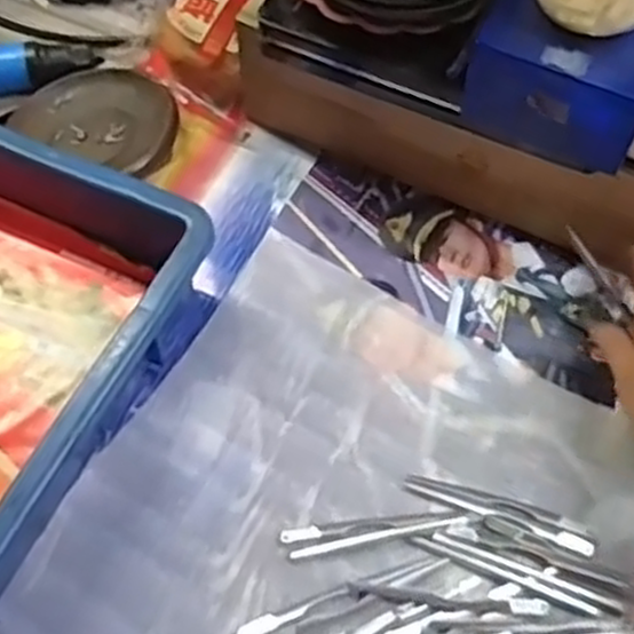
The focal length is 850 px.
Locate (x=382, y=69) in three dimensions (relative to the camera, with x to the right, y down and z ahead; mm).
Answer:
(39, -145, 481)

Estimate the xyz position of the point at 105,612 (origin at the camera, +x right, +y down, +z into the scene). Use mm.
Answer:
(-104, 145, 464)

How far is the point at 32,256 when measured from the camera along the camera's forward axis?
55.5 centimetres

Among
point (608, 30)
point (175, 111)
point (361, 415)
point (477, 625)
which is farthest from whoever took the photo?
point (175, 111)

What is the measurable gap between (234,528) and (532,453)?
0.173 metres

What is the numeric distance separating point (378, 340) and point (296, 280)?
66mm

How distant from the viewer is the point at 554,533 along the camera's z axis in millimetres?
471

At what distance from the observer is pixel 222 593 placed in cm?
46.7

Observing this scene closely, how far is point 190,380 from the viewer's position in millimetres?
516

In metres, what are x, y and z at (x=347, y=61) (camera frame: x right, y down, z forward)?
(0.018, -0.152, 0.487)

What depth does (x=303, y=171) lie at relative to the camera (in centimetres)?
59.5

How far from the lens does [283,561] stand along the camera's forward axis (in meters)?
0.472

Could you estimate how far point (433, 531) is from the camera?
0.476 metres

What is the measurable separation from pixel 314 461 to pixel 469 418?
9.5cm

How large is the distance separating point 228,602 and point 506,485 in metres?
0.161

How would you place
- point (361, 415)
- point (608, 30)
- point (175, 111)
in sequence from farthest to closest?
point (175, 111) > point (361, 415) > point (608, 30)

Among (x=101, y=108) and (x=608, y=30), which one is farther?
(x=101, y=108)

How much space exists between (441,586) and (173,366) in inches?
7.66

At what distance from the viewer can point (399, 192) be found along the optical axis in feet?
1.935

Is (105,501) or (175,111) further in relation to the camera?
(175,111)

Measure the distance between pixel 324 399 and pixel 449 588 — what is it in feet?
0.406

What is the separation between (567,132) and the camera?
16.44 inches

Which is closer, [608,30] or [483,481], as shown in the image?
[608,30]
